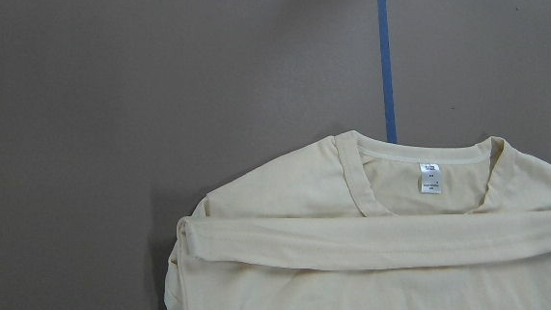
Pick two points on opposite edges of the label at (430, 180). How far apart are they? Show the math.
Real size ≈ 2.6 cm
Edge pixels: (430, 163), (430, 193)
Size in pixels = 193 − 163 = 30 px
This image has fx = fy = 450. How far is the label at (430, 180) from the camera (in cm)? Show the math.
Distance = focal length × real size / size in pixels = 450 × 2.6 / 30 = 39.0 cm
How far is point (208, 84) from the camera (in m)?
0.359
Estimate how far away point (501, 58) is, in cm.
48.3
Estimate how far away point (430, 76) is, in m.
0.441
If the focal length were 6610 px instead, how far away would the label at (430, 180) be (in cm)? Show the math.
Distance = focal length × real size / size in pixels = 6610 × 2.6 / 30 = 572.9 cm
